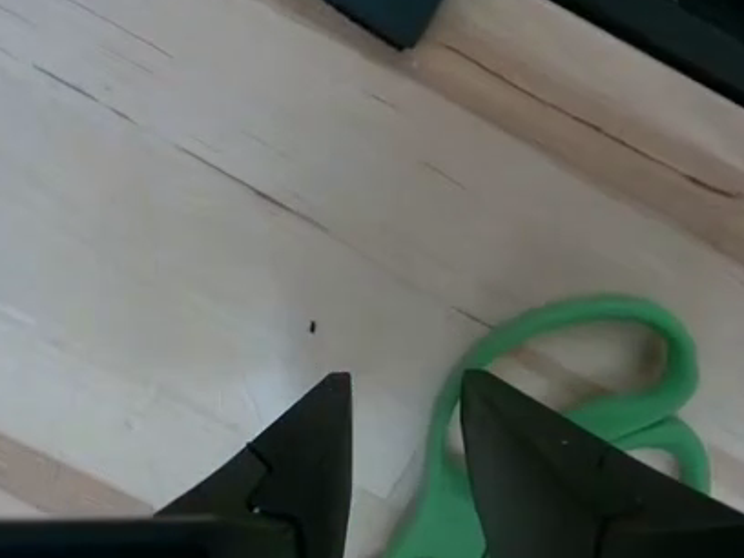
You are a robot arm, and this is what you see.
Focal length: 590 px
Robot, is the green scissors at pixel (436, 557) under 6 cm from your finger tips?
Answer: yes
